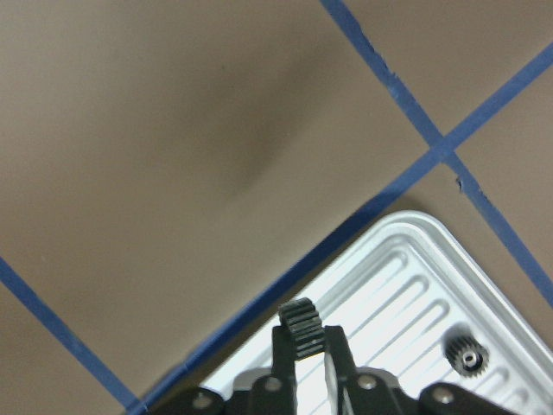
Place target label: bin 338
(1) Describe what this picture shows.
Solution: A black gripper holds a small dark ridged part near a pale tray with another small gear in it, on a brown surface marked with blue tape.
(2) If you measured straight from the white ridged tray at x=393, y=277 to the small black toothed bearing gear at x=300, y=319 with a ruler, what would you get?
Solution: 0.106 m
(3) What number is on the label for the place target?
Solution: Bin 338
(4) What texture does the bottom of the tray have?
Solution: It has raised parallel ridges.
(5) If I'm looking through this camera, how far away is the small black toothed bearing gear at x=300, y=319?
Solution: 0.152 m
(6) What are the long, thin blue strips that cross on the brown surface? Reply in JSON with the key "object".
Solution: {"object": "tape"}
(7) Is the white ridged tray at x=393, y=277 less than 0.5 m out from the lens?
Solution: Yes
